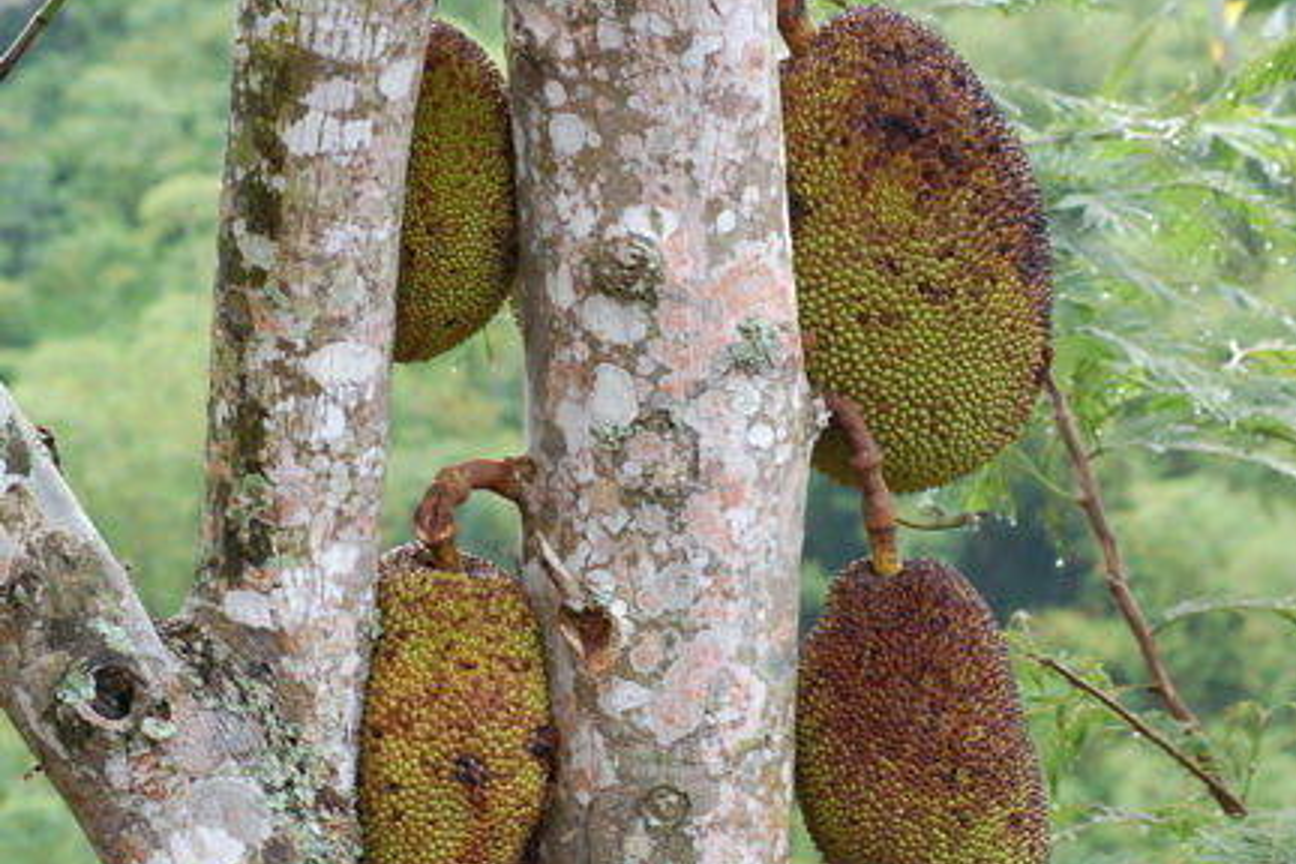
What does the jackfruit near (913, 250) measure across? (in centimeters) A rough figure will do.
18 centimeters

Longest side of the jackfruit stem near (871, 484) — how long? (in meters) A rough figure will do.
0.14 meters

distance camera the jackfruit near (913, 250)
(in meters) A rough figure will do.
1.89 meters

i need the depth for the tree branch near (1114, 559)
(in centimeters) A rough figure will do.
243 centimeters

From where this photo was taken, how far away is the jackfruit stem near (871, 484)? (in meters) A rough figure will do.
1.89 meters

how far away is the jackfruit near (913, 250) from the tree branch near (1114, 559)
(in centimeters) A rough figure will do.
64 centimeters

